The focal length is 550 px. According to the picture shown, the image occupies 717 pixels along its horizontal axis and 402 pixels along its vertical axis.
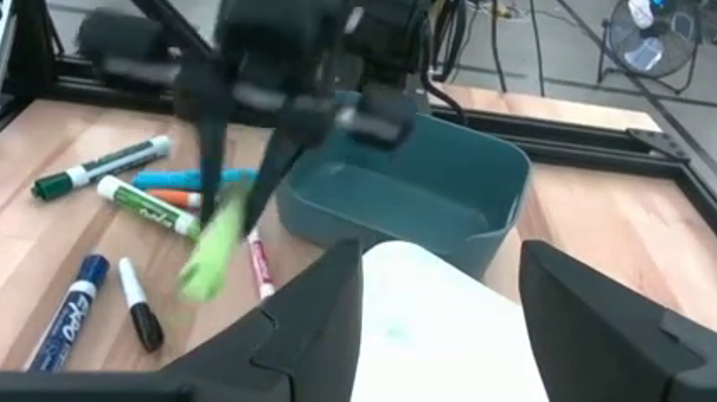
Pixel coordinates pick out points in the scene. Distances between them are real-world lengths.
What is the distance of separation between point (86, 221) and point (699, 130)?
10.462 ft

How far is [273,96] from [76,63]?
0.417 metres

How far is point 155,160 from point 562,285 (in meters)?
0.495

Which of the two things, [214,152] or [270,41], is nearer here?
[270,41]

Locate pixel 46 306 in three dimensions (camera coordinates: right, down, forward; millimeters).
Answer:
(-208, 70, 381)

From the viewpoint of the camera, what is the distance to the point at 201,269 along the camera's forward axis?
0.242 metres

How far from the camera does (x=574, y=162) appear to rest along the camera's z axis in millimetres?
620

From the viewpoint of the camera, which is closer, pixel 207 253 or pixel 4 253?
pixel 207 253

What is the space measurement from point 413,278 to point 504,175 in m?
0.171

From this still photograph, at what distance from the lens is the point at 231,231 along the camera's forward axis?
27.3 cm

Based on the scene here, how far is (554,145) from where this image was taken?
0.627 m

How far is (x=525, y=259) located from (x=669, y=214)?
559 mm

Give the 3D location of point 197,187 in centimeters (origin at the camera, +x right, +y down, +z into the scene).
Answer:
(-14.0, -1.2, 48.8)

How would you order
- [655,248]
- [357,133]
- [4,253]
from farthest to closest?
1. [655,248]
2. [4,253]
3. [357,133]

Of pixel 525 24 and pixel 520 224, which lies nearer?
pixel 520 224

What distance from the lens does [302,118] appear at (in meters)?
0.295

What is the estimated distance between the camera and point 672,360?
0.197 feet

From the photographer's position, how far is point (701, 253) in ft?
1.717

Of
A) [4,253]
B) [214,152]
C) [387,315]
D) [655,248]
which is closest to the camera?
[214,152]

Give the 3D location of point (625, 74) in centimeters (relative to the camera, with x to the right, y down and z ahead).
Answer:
(162.4, -76.6, 317.5)

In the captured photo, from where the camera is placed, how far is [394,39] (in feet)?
1.682

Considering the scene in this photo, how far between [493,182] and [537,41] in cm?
303.0

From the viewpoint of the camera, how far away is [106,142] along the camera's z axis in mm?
538
